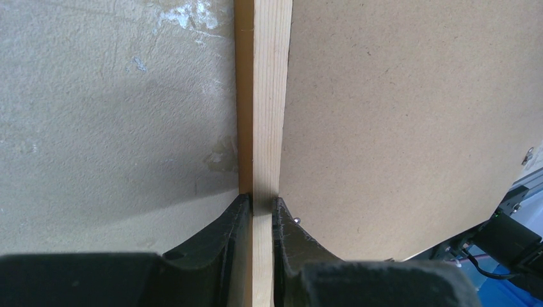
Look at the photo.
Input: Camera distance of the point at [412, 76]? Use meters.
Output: 0.167
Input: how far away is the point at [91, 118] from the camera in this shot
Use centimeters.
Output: 10.5
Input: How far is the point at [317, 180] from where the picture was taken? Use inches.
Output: 6.9
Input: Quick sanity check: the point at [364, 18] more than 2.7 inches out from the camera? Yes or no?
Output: yes
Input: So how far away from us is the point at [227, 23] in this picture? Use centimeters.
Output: 10.9
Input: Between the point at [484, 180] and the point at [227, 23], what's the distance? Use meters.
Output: 0.348
